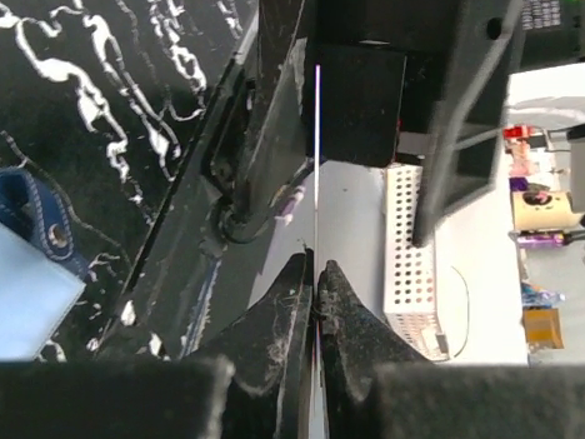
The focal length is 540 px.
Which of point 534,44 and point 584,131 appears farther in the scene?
point 584,131

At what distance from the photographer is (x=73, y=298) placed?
9.44 inches

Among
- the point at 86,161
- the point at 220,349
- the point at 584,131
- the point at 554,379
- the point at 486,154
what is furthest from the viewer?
the point at 584,131

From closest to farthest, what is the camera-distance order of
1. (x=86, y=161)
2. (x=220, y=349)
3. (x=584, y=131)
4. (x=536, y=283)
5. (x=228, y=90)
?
(x=220, y=349)
(x=86, y=161)
(x=228, y=90)
(x=584, y=131)
(x=536, y=283)

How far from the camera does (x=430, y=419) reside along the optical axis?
3.2 cm

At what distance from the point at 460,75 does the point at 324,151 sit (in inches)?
3.18

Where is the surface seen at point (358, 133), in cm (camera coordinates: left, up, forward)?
(-2.9, 3.7, 23.3)

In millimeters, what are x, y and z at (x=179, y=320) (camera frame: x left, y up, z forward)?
(73, -66, 360)

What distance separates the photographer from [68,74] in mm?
290

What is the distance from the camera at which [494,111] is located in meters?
0.205

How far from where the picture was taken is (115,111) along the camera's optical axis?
32.2cm

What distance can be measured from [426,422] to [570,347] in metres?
3.342

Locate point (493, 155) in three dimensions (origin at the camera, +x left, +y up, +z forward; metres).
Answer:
(-0.080, 0.025, 0.210)

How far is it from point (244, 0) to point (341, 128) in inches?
12.44

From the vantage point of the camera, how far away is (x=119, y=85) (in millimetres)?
327

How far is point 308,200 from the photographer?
59.1 cm

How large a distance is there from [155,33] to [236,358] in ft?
1.089

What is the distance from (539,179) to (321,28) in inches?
119.05

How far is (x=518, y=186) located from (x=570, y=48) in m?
2.866

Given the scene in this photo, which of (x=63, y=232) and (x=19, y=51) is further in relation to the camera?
(x=19, y=51)

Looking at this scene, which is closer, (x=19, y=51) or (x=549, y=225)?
(x=19, y=51)

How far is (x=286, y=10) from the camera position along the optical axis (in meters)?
0.196

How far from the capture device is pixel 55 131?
0.917ft
